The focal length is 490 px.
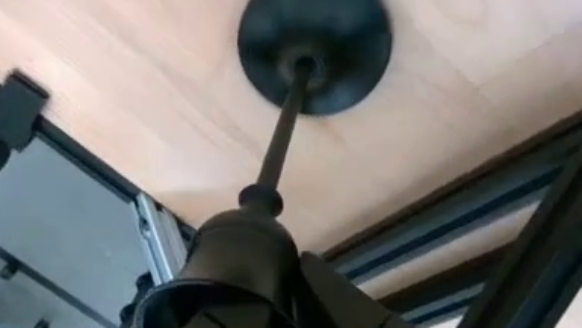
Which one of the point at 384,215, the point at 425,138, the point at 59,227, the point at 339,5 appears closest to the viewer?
the point at 339,5

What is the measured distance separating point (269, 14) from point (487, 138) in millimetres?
118

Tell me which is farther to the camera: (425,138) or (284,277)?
(425,138)

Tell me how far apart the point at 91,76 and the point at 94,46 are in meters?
0.019

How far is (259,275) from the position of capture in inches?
3.49

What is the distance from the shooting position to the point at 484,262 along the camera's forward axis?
0.273m

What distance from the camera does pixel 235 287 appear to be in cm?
8.2

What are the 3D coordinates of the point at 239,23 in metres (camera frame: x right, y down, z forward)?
(-0.025, -0.065, 0.227)

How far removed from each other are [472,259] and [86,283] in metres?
1.726

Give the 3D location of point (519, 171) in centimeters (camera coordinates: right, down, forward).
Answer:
(10.4, 0.4, 24.1)

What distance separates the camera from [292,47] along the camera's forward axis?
21.7cm

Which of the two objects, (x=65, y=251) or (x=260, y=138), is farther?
(x=65, y=251)

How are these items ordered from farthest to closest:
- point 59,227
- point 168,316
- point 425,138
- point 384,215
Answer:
1. point 59,227
2. point 384,215
3. point 425,138
4. point 168,316

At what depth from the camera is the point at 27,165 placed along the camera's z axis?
4.649ft

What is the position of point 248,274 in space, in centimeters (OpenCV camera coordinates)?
(-0.8, 2.0, 8.7)

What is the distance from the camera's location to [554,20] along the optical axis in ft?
0.685

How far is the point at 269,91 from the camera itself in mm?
232

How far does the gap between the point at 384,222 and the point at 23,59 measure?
223mm

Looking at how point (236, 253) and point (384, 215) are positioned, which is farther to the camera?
point (384, 215)

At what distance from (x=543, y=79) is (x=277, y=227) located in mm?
166

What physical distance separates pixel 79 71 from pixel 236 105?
8.9 centimetres

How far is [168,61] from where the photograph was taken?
24.6 centimetres

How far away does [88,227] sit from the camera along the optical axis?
1.535 meters
